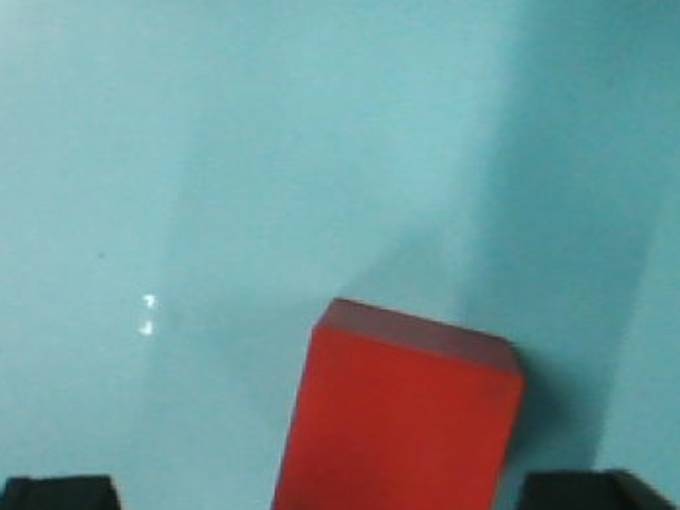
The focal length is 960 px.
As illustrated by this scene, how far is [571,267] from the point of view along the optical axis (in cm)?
18.8

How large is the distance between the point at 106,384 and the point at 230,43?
7.3 cm

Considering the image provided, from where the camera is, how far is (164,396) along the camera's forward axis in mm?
196

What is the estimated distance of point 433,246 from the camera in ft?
0.622

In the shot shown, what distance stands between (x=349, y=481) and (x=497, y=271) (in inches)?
2.14

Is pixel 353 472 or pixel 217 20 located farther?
pixel 217 20

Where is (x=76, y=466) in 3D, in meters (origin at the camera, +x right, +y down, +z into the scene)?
(-0.055, 0.044, 0.198)

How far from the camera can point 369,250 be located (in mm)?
191

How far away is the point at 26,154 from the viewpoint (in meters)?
0.194

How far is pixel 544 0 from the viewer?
0.185 metres

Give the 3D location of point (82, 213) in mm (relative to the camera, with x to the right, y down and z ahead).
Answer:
(-52, -8, 194)

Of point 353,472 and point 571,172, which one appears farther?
point 571,172

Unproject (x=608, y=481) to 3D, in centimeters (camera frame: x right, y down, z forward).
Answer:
(3.1, 2.6, 11.1)

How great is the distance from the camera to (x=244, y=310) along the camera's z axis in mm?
193

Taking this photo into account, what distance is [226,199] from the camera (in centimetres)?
19.2

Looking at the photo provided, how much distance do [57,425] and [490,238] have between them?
0.096 metres

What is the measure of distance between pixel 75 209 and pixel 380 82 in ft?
0.217

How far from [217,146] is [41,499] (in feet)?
0.327

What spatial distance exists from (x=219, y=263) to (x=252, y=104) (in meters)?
0.032

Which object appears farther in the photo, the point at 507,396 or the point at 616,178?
the point at 616,178

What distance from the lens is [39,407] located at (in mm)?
197
